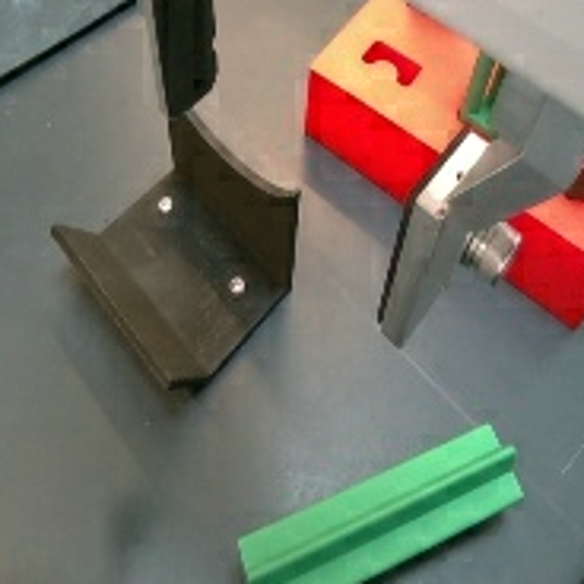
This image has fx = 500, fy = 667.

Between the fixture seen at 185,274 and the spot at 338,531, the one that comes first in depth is the spot at 338,531.
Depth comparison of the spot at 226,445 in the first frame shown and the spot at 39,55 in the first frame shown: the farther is the spot at 39,55 in the first frame shown.
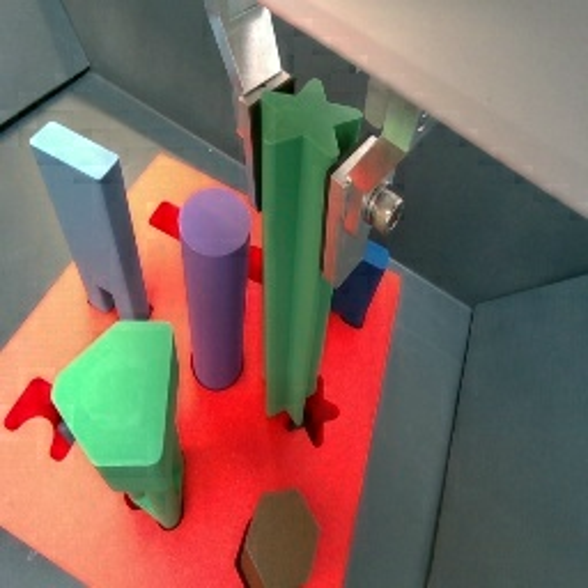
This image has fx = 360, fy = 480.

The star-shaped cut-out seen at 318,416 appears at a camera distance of 235 mm.
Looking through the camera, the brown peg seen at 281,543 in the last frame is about 152 mm away.
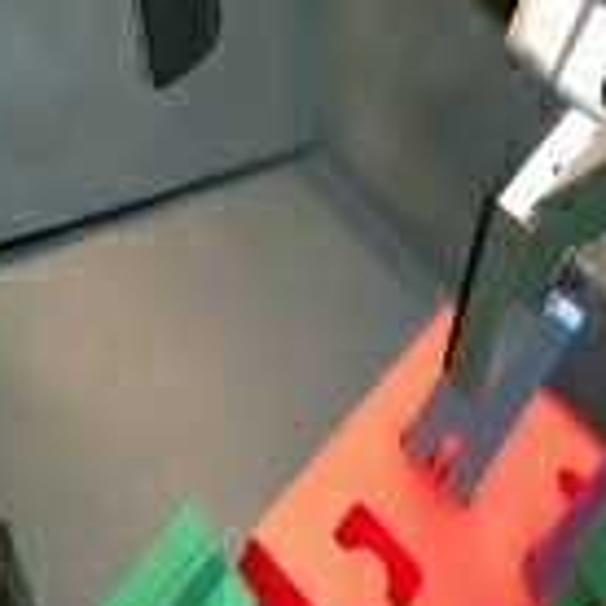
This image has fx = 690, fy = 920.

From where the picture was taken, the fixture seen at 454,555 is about 341 mm away.
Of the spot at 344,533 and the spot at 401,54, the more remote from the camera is the spot at 401,54.
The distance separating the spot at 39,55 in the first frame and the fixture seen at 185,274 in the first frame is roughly 234 mm.
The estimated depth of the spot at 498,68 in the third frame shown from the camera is 539 mm.
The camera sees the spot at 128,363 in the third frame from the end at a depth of 312 mm.
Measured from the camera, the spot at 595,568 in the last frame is 250 mm away.
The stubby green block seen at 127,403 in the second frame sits 119 mm from the camera.
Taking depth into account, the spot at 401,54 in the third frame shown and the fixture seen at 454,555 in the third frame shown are 347 mm apart.
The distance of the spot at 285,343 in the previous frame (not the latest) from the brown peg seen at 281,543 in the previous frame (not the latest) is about 69 mm.
